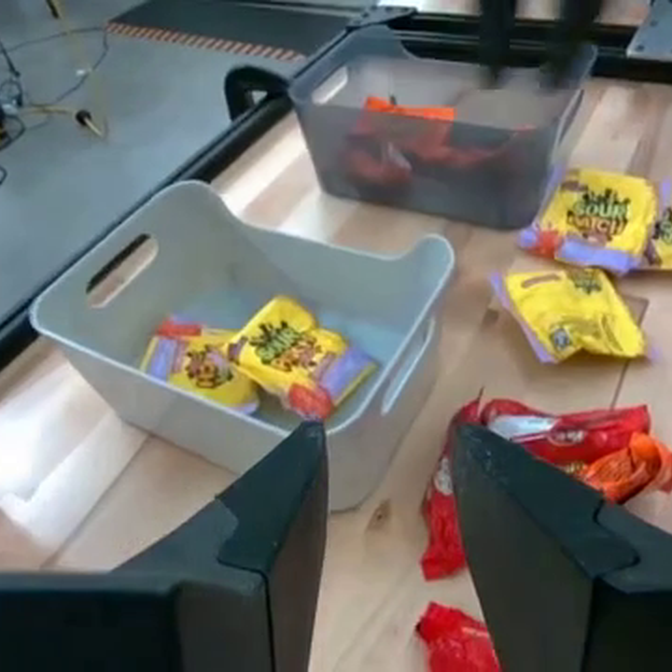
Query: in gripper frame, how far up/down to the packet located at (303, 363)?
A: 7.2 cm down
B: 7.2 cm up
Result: A: 7.2 cm down
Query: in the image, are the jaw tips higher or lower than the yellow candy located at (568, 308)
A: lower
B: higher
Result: A: lower
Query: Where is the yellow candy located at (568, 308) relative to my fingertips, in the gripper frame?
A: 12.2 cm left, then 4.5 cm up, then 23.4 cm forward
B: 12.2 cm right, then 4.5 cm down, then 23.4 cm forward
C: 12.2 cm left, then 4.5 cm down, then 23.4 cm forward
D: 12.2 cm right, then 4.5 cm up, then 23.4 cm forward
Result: B: 12.2 cm right, then 4.5 cm down, then 23.4 cm forward
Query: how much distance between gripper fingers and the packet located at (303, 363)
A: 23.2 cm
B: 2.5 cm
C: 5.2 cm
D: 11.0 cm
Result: A: 23.2 cm
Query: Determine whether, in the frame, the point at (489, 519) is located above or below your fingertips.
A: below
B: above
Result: A: below
